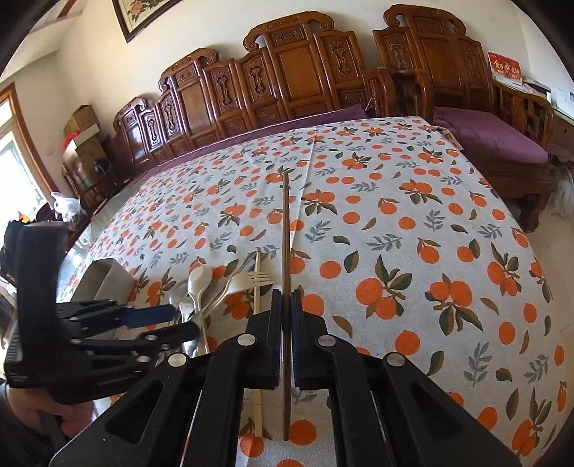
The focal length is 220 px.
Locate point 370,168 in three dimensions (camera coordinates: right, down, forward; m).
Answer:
(0.135, -0.118, 0.321)

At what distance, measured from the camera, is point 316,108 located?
102.7 centimetres

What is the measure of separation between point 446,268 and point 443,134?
1.795 ft

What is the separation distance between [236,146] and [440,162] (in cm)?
54.7

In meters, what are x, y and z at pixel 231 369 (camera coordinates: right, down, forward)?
(-0.018, 0.041, 0.062)

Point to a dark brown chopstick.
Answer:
[285,230]

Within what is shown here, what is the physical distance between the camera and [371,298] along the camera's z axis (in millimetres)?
178

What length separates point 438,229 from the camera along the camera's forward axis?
0.662 ft

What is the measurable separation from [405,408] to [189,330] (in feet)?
0.563

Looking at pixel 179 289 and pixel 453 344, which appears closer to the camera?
pixel 453 344

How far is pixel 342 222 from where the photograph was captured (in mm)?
254

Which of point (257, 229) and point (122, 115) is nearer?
point (257, 229)

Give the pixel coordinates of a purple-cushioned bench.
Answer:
(492,140)

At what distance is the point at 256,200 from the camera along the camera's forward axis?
1.136ft

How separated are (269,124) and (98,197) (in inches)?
61.56

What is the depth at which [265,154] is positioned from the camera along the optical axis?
0.483 m

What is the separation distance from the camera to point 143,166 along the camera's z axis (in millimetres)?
1532

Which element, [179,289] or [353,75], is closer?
[179,289]

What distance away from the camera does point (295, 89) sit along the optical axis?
993mm
